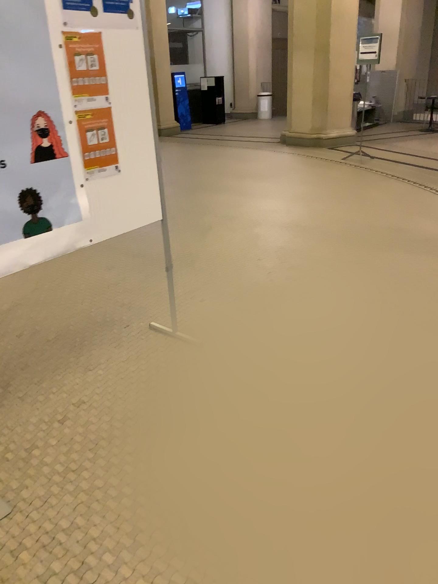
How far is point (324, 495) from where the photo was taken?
179 cm

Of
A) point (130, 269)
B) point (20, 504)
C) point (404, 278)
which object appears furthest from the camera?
point (130, 269)

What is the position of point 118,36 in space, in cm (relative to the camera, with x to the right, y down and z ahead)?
(-44, -110, 213)

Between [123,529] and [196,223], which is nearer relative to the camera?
[123,529]

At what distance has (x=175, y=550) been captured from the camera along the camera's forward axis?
63.5 inches

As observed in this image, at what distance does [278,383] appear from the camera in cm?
244

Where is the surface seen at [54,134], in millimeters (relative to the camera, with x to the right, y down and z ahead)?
(-670, -620, 1987)

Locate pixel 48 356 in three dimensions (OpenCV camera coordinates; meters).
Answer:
(-0.98, 0.40, 2.78)

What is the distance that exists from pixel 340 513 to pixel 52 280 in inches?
112

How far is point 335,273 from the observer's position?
12.1 ft

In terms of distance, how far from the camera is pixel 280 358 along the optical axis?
265 centimetres

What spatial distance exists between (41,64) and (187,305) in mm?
1793

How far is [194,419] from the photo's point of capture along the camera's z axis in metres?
2.21

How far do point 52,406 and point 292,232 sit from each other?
290 centimetres

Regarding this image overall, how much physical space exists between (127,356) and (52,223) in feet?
3.19

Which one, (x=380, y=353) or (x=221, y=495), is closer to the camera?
(x=221, y=495)

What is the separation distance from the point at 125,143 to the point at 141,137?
117 mm

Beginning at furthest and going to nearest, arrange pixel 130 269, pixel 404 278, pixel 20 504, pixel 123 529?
pixel 130 269 → pixel 404 278 → pixel 20 504 → pixel 123 529

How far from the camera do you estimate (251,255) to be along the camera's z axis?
4.10m

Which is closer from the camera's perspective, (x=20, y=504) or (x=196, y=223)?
(x=20, y=504)

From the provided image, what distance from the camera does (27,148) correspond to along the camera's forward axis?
190 cm

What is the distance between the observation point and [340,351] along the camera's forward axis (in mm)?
2695

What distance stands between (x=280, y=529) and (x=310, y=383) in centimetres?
88
